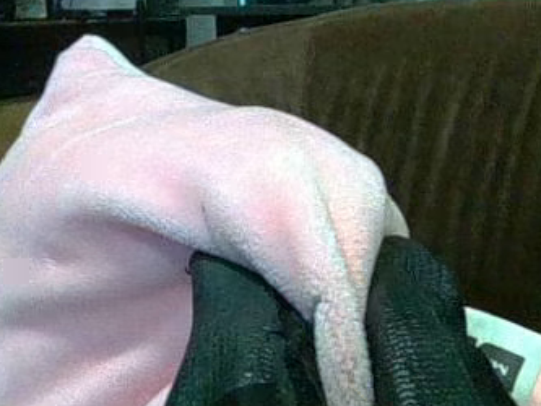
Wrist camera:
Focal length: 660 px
The 3D distance between the point at (13, 294) and the point at (299, 237) comes to seven centimetres.
The picture puts the point at (140, 151) at a depth of eleven centimetres.
The camera is separated from the point at (169, 221) by nine centimetres.
Relative to the camera, the point at (364, 21) sits at a depth of eighty-one centimetres.
Measured from the camera, the closer of the point at (299, 237) and the point at (228, 69) is the point at (299, 237).
